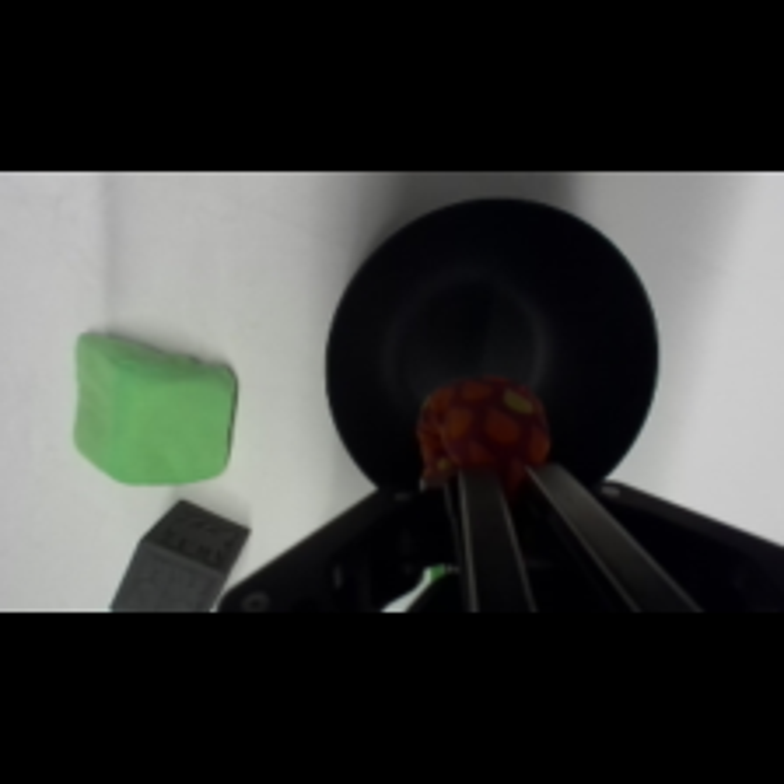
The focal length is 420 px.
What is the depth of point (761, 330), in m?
0.284
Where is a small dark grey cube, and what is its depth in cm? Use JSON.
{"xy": [183, 565], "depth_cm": 25.9}
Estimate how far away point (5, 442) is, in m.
0.291
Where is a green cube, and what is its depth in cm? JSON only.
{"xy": [145, 414], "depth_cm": 24.6}
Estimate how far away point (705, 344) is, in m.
0.285
